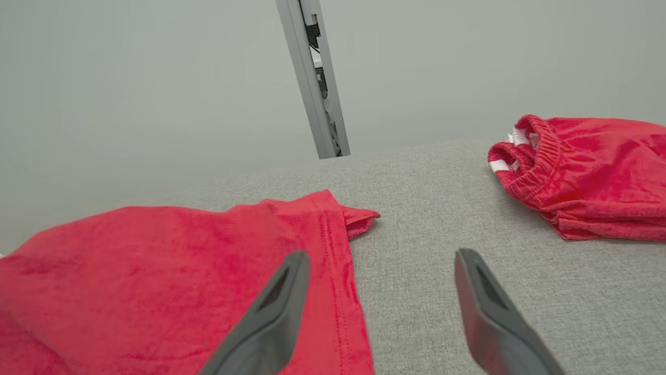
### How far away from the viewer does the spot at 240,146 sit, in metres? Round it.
About 0.76 metres

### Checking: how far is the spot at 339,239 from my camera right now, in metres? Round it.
About 0.25 metres

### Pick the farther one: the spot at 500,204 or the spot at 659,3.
The spot at 659,3

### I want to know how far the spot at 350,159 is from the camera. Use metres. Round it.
About 0.43 metres

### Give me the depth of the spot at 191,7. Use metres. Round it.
About 0.64 metres

